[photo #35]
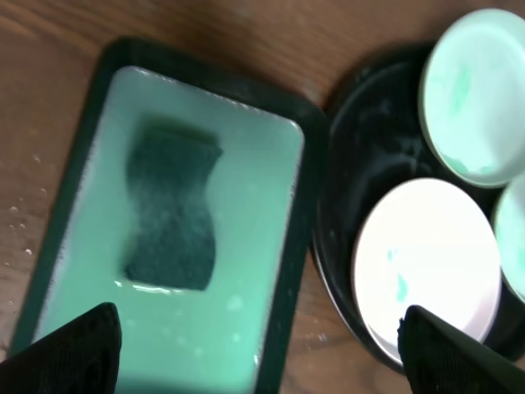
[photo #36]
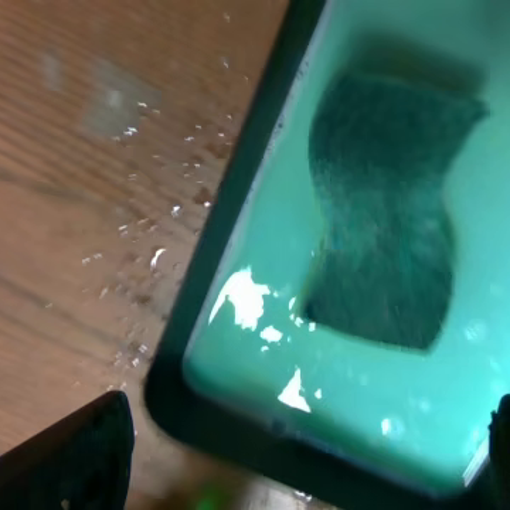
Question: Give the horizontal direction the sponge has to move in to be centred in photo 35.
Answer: right

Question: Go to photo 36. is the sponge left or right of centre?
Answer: right

